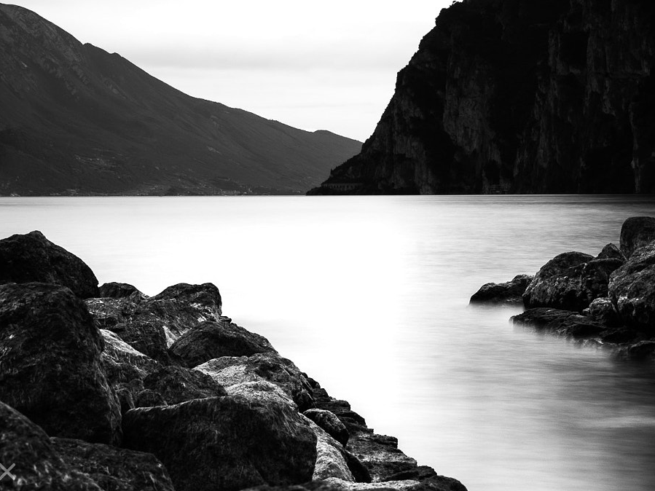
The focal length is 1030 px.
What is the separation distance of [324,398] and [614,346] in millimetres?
8090

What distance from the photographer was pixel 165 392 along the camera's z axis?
9.47 metres

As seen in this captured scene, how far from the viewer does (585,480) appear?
1215 centimetres

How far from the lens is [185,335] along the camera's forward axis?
14547 millimetres

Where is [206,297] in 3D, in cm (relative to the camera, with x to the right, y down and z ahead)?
(-231, 100, 2000)

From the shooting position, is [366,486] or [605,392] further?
[605,392]

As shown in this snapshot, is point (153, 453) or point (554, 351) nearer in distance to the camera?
point (153, 453)

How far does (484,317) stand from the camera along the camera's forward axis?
91.2 ft

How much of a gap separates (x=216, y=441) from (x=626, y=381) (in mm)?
11636

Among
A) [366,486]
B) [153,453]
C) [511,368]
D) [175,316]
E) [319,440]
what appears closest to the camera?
[366,486]

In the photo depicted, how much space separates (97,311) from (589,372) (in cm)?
894

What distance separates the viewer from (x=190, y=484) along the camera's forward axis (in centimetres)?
787

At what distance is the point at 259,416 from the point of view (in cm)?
816

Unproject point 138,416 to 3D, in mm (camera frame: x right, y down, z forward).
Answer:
(-1511, 1377, 8420)

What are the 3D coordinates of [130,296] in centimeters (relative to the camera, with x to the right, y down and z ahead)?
(-344, 90, 1839)

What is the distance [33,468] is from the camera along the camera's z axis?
658 centimetres

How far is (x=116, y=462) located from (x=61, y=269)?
11402 mm

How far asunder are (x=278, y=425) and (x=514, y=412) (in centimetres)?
864

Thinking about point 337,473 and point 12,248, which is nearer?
point 337,473

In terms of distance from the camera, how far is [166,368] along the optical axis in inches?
388

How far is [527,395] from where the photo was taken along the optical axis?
17.4m

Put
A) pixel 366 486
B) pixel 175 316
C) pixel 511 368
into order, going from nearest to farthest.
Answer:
pixel 366 486 < pixel 175 316 < pixel 511 368

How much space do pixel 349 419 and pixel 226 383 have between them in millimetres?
2642
